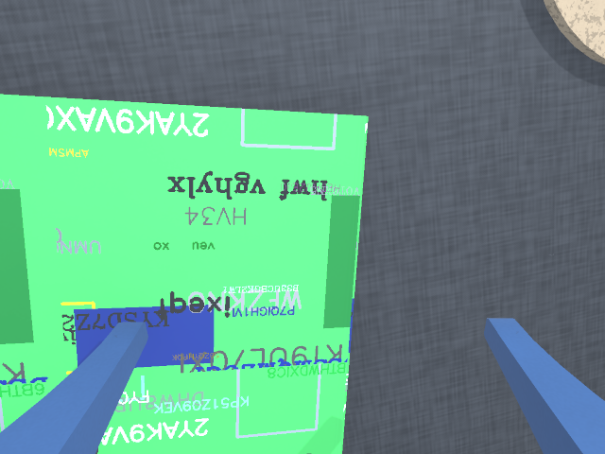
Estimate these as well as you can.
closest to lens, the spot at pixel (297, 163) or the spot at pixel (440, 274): spot at pixel (297, 163)
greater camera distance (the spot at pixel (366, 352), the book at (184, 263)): spot at pixel (366, 352)
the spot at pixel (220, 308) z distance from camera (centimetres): 12.3
